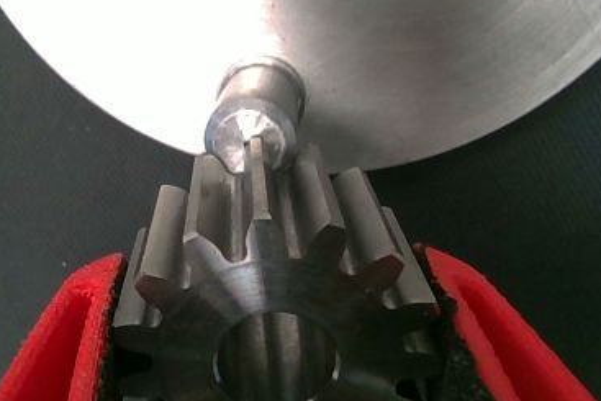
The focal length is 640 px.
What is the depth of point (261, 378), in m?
0.081
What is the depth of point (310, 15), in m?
0.115
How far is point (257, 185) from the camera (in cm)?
8.3
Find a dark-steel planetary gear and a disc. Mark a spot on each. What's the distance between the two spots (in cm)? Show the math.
Dark-steel planetary gear: pixel (277, 310), depth ≈ 7.6 cm
Disc: pixel (426, 28), depth ≈ 11.3 cm
Difference in the image plane ≈ 5.0 cm
Depth difference = 11.3 - 7.6 = 3.7 cm
Total distance = sqrt(difference in the image plane^2 + depth difference^2) = sqrt(5.0^2 + 3.7^2) = 6.2 cm
